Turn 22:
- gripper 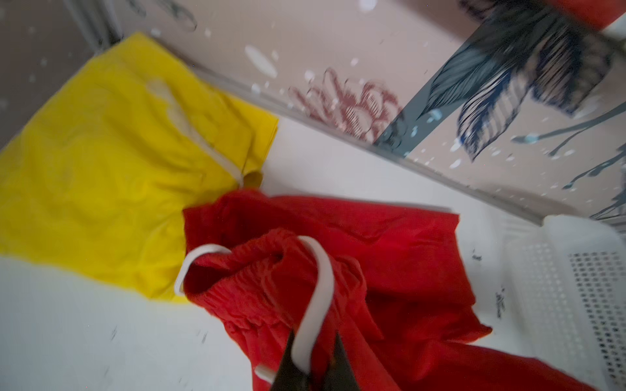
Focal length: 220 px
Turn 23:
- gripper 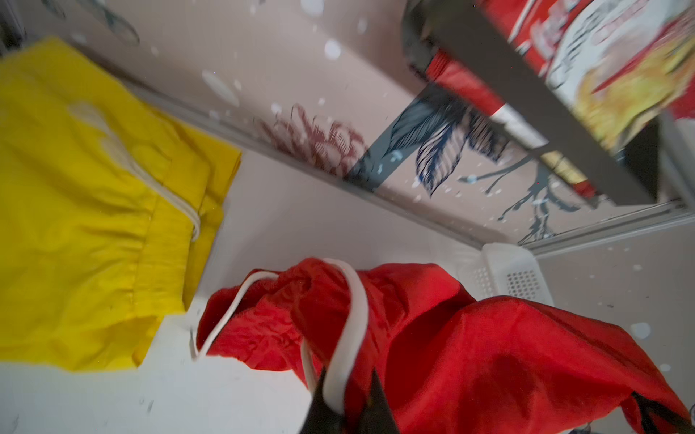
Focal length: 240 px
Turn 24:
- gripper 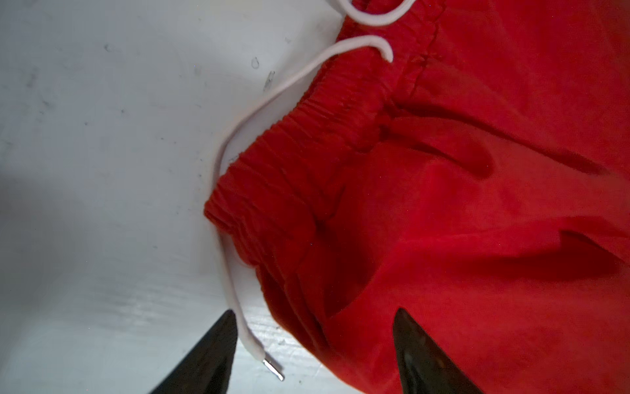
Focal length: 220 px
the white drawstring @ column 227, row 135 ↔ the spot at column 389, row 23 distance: 0.116 metres.
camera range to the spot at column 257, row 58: 0.119 metres.
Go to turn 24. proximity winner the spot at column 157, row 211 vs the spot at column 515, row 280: The spot at column 157, row 211.
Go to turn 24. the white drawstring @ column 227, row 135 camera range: 0.115 metres.
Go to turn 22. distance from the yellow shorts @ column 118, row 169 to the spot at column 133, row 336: 0.189 metres.
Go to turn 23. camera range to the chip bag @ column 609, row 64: 0.228 metres.
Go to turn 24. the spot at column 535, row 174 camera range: 0.151 metres.
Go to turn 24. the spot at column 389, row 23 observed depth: 0.135 metres.
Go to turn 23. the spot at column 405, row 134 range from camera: 0.473 metres.
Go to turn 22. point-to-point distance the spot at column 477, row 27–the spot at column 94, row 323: 0.596 metres.
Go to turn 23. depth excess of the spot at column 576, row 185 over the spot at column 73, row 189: 0.053 metres.
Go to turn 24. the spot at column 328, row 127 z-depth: 0.125 metres.
